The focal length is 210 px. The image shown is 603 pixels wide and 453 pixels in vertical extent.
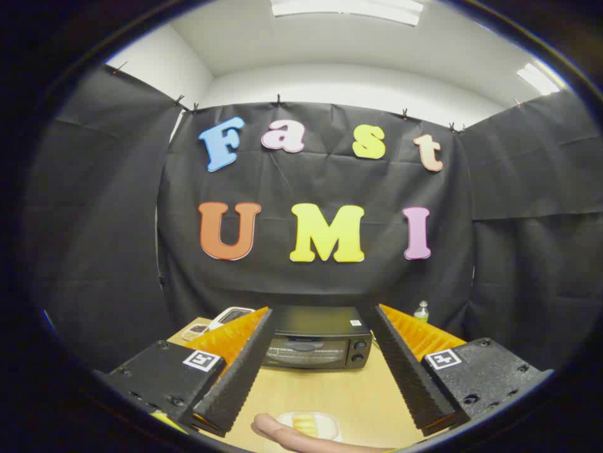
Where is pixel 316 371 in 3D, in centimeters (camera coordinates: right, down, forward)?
(3.0, 52.3, 49.5)

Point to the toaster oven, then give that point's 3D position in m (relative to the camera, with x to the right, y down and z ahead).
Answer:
[318, 345], at (0.037, 0.358, 0.459)

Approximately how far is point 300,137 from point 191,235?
32.66 inches

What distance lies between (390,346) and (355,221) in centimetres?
91.9

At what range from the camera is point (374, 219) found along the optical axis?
978mm

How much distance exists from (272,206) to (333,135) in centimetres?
58.5

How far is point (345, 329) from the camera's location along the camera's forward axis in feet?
1.656

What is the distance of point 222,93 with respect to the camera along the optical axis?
4.131 feet

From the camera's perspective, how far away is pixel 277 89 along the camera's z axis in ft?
4.014

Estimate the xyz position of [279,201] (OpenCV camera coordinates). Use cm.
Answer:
(-10.7, -14.3, 100.1)

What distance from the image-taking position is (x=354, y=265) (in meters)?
0.918

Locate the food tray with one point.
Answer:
[308,425]

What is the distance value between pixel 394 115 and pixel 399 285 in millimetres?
1249

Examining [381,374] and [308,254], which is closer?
[381,374]

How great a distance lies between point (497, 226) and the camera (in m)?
0.731

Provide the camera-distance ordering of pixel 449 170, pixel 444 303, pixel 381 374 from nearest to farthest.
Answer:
pixel 381 374 < pixel 444 303 < pixel 449 170

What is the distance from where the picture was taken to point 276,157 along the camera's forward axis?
3.428 feet

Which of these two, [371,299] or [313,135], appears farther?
[313,135]

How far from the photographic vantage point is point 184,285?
0.897 metres
